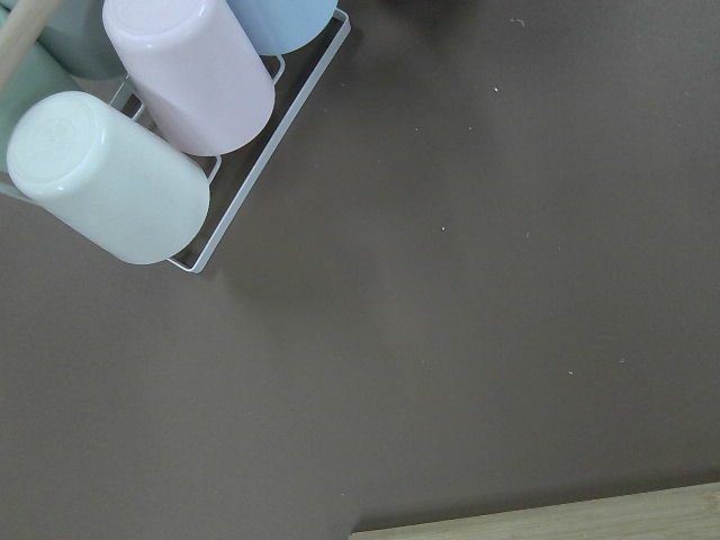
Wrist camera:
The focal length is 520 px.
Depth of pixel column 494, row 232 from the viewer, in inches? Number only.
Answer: 14.9
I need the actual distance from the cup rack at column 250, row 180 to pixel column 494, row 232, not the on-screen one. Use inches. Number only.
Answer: 7.3
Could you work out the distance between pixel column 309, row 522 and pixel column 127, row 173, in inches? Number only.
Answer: 10.5
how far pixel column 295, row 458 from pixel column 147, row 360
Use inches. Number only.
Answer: 5.3
